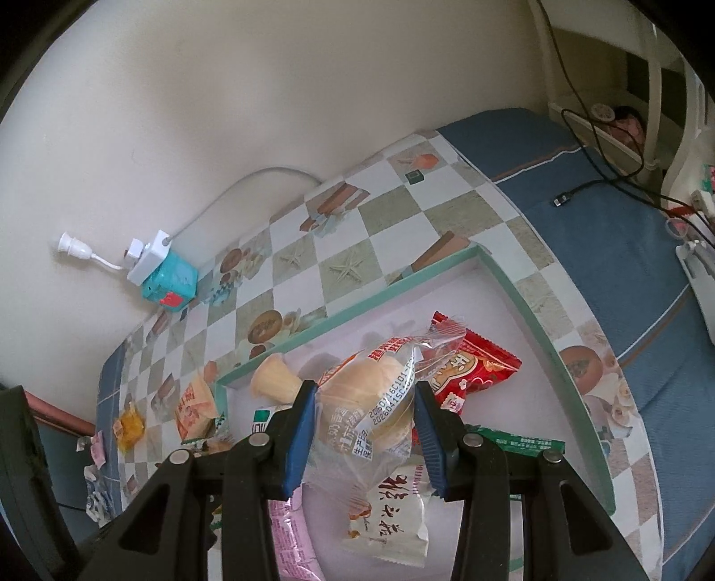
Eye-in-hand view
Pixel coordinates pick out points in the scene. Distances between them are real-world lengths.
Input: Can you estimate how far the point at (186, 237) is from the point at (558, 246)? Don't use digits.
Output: fifty-three centimetres
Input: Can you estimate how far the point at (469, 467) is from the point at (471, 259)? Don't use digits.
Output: eighteen centimetres
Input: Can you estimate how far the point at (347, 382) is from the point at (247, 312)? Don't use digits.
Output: twenty-seven centimetres
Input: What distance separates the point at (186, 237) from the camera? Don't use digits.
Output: thirty-nine centimetres
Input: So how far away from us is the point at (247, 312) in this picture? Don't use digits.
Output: thirty-three centimetres
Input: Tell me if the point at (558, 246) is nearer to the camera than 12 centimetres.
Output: nope
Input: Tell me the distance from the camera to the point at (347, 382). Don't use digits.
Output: eleven centimetres
